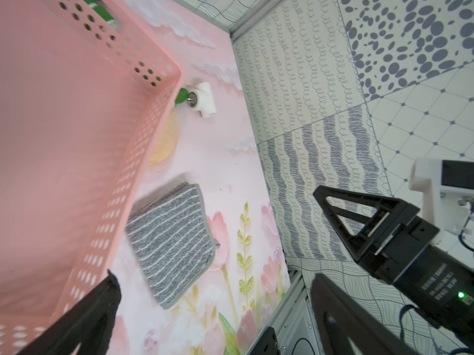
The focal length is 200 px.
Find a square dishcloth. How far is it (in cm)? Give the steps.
Location: (172, 243)
Edges: (158, 200), (193, 282)
Apparent span = √((193 − 158)² + (282 − 200)²) = 89 px
True span ≈ 13.7 cm
Depth = focal length × true span / apparent span = 200 × 13.7 / 89 = 30.8 cm
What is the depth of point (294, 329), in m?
0.507
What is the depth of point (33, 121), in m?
0.226
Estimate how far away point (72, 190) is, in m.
0.239
